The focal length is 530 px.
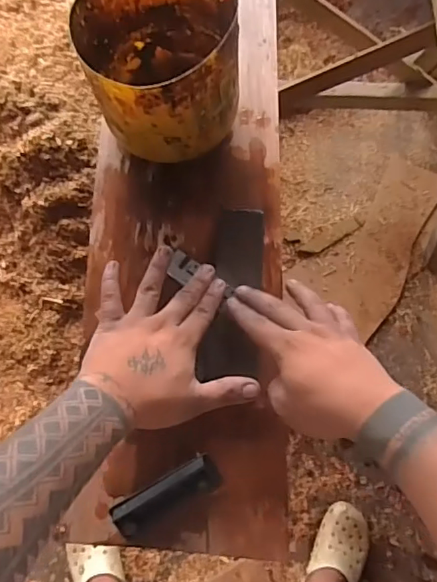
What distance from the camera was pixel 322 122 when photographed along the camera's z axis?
177.9 centimetres

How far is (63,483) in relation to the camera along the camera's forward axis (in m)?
0.395

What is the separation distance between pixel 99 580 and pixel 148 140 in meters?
1.091

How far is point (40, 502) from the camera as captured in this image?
37.9cm

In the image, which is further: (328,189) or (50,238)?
(328,189)

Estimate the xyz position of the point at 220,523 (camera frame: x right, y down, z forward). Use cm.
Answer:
(0.2, 23.1, 53.3)

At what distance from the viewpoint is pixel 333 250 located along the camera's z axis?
161.3cm

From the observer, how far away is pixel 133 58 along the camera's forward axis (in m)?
0.659

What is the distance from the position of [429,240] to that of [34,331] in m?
1.191

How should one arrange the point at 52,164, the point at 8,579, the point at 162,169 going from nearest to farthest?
the point at 8,579, the point at 162,169, the point at 52,164

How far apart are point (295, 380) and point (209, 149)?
30.1cm

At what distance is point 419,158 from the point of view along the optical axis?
1770 millimetres

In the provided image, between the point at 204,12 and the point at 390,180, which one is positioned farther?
the point at 390,180

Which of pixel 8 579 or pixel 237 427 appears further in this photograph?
pixel 237 427

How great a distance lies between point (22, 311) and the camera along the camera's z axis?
146.7 centimetres

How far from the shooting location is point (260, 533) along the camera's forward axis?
52.8 centimetres

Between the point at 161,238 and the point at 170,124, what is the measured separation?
0.446ft

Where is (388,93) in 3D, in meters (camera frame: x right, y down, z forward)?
(0.460, -0.537, 1.433)

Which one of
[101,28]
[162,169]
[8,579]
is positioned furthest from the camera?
[162,169]

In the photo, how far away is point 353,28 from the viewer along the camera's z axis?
124.7 centimetres

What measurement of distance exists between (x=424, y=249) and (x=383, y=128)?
0.463 metres

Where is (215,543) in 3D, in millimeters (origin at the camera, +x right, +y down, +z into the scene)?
(-3, 248, 528)

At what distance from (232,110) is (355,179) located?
1.188 meters
